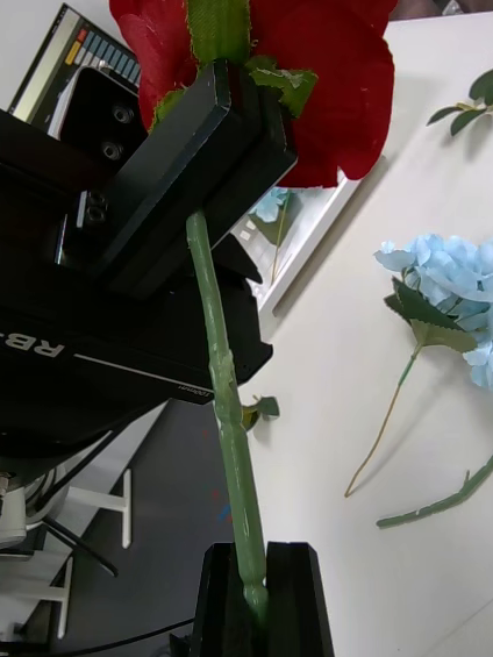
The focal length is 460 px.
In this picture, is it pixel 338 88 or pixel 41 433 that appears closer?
pixel 338 88

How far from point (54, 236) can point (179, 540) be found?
2.501 m

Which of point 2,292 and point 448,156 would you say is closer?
point 2,292

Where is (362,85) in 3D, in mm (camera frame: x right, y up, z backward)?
(30, 64, -119)

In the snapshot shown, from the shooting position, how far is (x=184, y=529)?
2336mm

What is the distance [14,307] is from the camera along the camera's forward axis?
0.354 ft

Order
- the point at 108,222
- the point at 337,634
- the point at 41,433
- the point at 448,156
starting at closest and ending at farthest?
the point at 108,222, the point at 41,433, the point at 337,634, the point at 448,156

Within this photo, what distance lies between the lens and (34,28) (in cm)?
189.4

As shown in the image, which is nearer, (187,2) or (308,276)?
(187,2)

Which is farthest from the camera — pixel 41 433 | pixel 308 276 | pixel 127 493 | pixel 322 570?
pixel 127 493

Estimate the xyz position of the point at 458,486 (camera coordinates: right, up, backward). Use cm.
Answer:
(18.3, -13.7, -38.9)

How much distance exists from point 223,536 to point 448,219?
185.2cm

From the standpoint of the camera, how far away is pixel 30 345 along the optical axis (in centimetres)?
11.7

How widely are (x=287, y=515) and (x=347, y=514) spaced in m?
0.103

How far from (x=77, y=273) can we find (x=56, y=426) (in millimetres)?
59

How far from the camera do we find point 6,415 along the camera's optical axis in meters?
0.140

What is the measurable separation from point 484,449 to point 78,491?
326.4 centimetres

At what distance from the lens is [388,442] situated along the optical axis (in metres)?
0.473

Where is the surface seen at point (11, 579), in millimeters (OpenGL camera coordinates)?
(-1851, -1977, -3574)

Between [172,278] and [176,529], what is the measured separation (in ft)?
8.326

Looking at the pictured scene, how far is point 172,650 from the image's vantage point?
182.6 cm

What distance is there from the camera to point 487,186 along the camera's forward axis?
48.7 centimetres

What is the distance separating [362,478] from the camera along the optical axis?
0.485 meters
